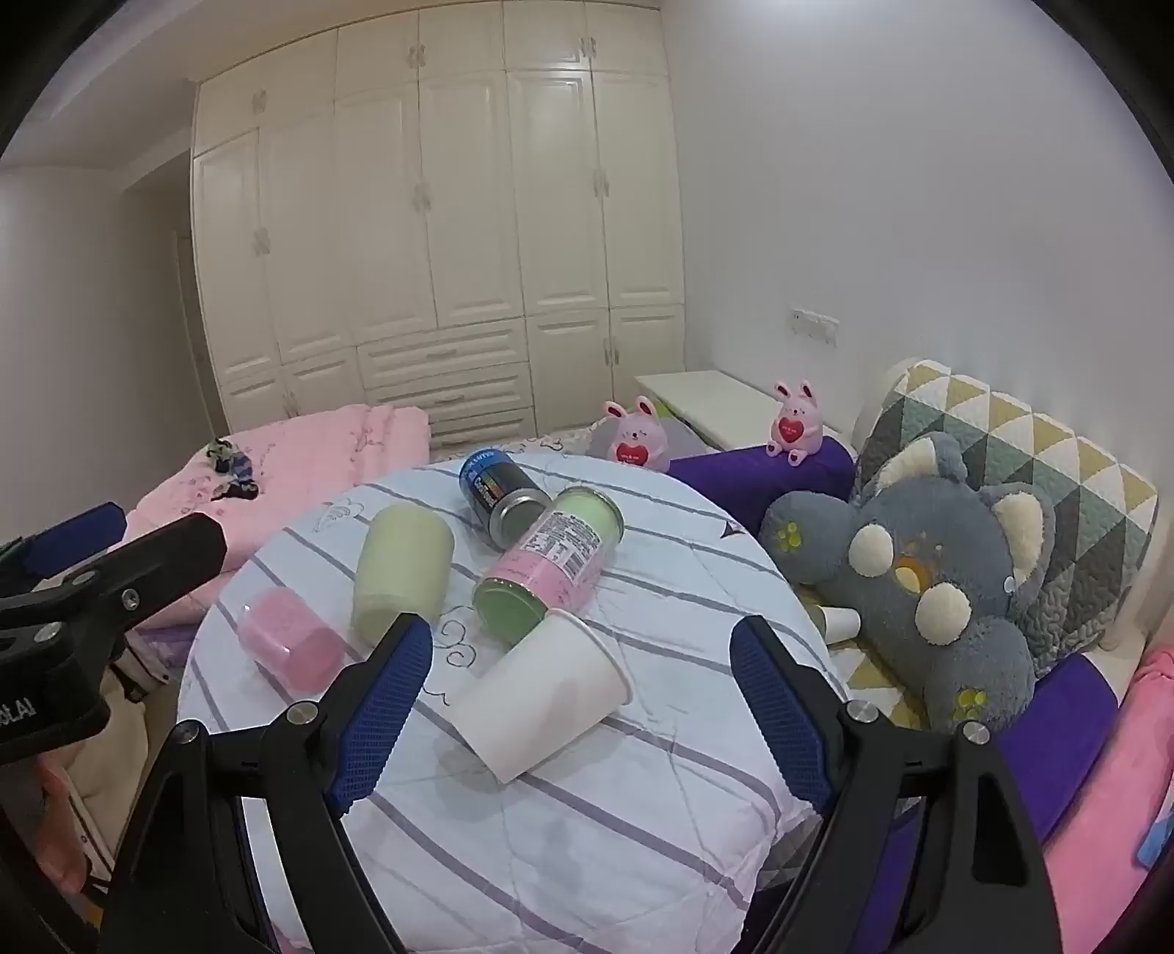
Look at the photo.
Measured from the camera, the pink-green canister at pixel (x=552, y=568) is 30.0 centimetres away.
A gripper closing on the pink-green canister at pixel (x=552, y=568) needs an opening of about 6.3 centimetres.
The grey plush toy at pixel (x=935, y=561) lies at roughly 53.3 centimetres from the camera.
In camera coordinates, the white paper cup at pixel (x=560, y=680) has a depth of 22.0 centimetres.
